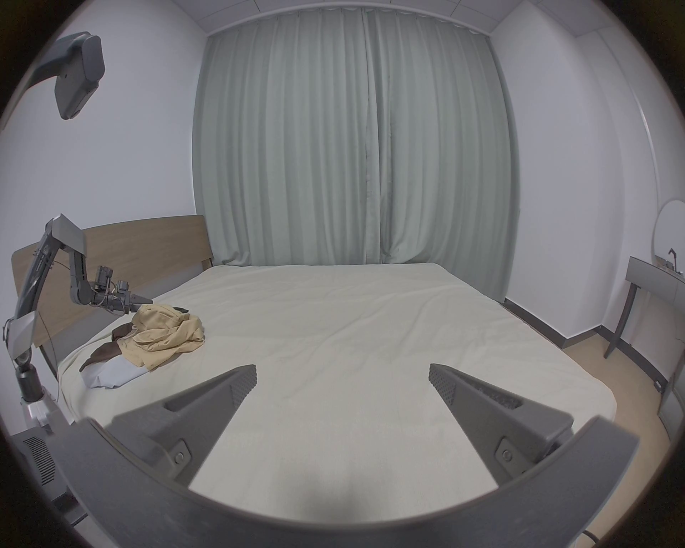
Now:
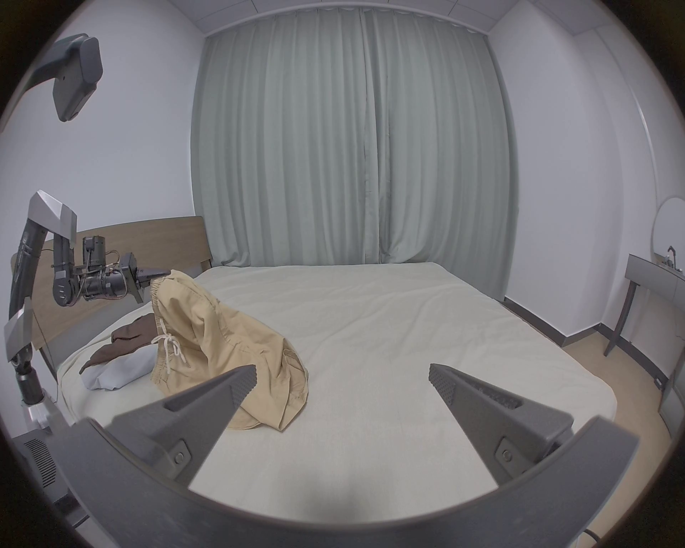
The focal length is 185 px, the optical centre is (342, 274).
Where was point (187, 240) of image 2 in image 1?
[188, 239]
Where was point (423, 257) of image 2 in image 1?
[424, 257]
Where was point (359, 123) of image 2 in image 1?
[361, 124]
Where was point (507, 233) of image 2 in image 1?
[508, 235]
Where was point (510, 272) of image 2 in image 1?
[511, 273]
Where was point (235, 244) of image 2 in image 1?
[236, 243]
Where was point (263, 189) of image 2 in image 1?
[264, 189]
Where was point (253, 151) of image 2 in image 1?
[254, 151]
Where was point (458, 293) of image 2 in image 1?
[459, 294]
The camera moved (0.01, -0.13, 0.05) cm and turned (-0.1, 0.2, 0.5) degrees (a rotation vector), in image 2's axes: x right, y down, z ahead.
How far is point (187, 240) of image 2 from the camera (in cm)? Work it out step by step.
In image 1: (188, 239)
Lens distortion: too large to triangulate
Depth: about 119.1 cm
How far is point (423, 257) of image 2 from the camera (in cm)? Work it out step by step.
In image 1: (424, 257)
Lens distortion: small
Corrected for the turn = (424, 257) rotated by (0.1, -0.2, -0.5) degrees = (423, 256)
Disparity in y = 256 - 257 = -1 px, too small to triangulate
Depth: about 143.9 cm
